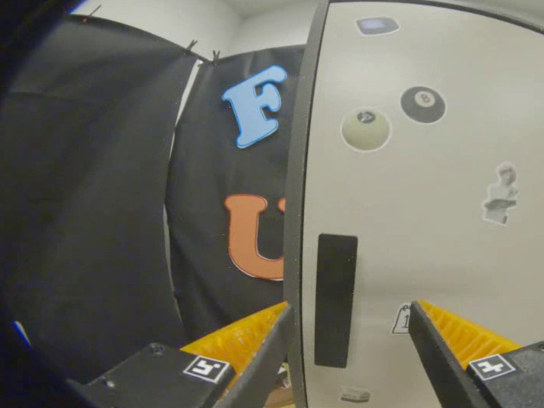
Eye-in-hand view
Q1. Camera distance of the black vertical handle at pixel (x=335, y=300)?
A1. 8.6 inches

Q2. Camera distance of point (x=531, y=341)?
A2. 4.6 inches

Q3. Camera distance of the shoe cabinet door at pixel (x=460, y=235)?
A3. 6.8 inches

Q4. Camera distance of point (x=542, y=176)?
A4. 5.2 inches

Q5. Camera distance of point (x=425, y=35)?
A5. 7.4 inches

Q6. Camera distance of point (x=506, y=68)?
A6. 5.7 inches

